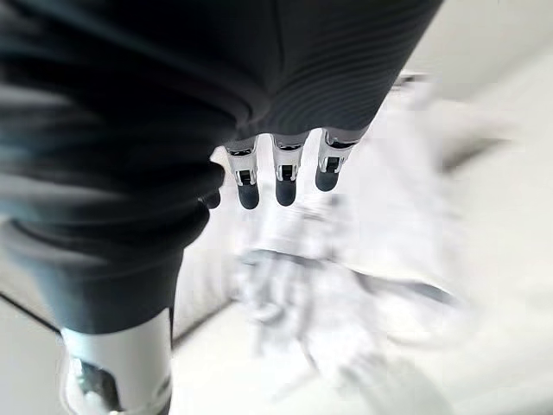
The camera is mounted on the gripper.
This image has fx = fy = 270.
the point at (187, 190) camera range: 6.8 cm.
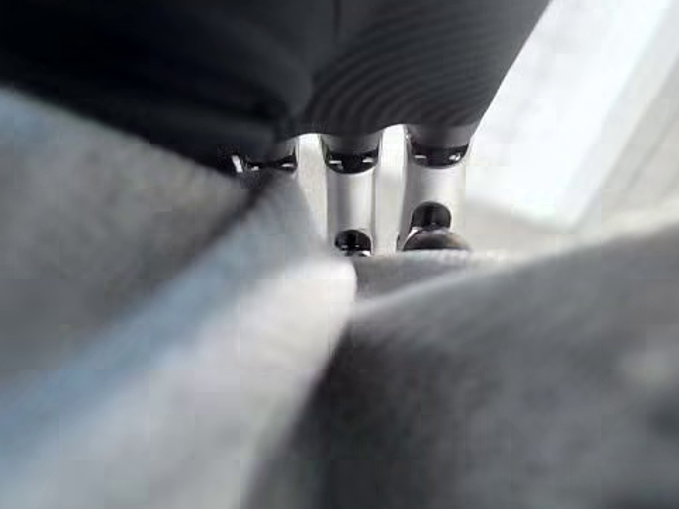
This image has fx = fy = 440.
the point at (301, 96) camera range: 7.8 cm.
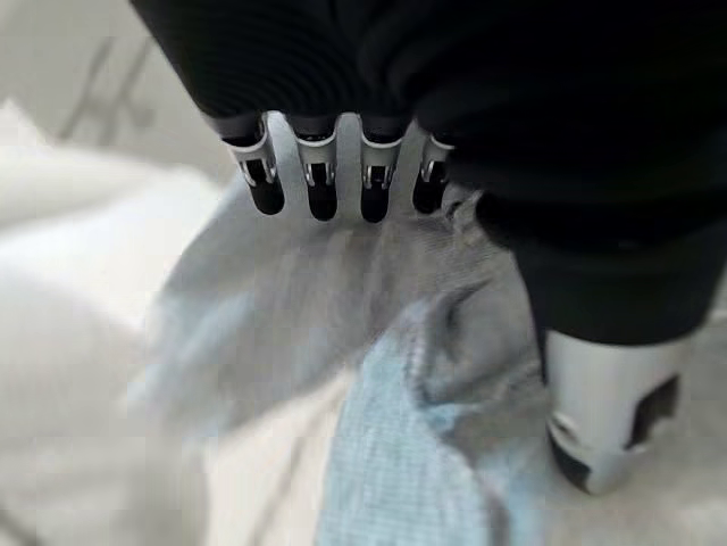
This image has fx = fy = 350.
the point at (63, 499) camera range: 24.8 cm.
